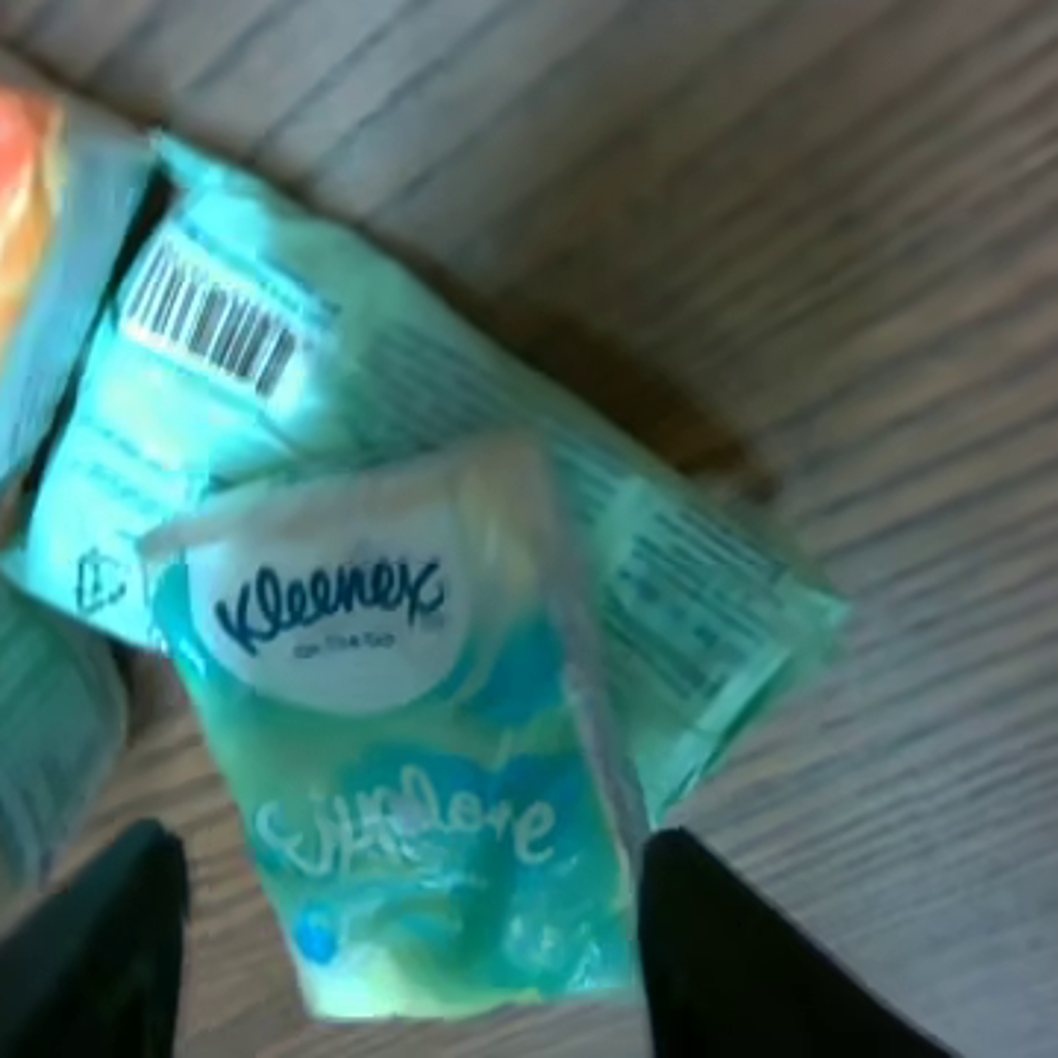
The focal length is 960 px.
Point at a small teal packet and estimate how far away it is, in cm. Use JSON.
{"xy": [368, 598], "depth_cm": 11.3}
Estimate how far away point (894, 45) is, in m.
0.129
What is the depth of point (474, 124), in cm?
13.8
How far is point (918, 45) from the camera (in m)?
0.129
